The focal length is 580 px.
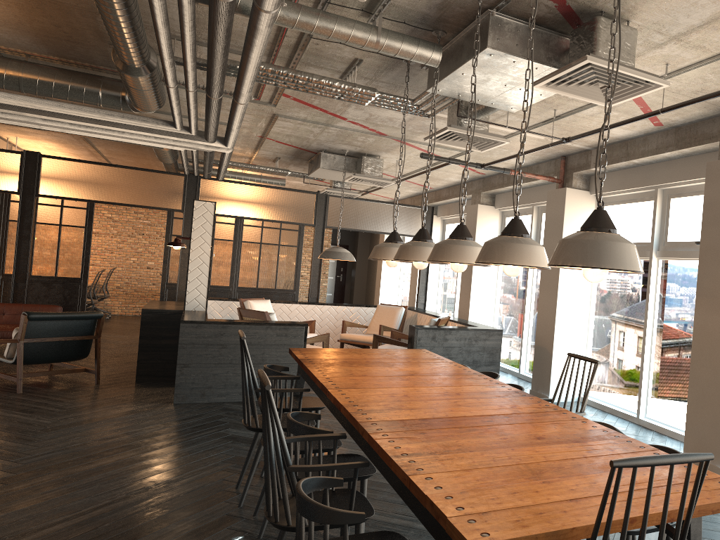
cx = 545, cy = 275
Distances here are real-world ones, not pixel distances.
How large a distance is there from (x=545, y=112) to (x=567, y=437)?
3699mm

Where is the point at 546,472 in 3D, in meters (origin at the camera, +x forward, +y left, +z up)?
(2.18, -0.01, -0.73)

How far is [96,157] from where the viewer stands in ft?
35.2

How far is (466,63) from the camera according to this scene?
3791mm

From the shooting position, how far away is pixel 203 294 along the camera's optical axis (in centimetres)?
685

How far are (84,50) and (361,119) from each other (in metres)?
2.39

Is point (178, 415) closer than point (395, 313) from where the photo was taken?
Yes

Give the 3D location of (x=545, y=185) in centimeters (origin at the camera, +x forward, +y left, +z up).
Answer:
(846, 1, 130)

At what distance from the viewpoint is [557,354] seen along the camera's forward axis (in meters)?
7.27

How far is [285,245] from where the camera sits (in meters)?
11.0

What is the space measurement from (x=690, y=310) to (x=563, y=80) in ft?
10.3

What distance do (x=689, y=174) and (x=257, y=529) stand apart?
4.74 meters

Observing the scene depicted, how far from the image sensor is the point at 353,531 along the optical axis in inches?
130

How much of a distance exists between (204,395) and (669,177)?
5.24 meters

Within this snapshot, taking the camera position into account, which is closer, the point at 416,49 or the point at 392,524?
the point at 392,524

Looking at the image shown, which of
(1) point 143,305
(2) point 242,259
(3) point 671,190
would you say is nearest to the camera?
(3) point 671,190

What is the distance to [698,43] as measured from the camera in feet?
12.3

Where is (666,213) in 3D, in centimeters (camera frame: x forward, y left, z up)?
(645, -133, 69)

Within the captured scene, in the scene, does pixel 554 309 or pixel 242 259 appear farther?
pixel 242 259

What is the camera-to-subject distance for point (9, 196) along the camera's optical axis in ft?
29.6

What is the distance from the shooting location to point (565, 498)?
1932mm

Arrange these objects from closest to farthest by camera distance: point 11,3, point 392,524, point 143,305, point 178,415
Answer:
point 392,524 < point 11,3 < point 178,415 < point 143,305

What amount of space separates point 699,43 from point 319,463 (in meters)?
3.31
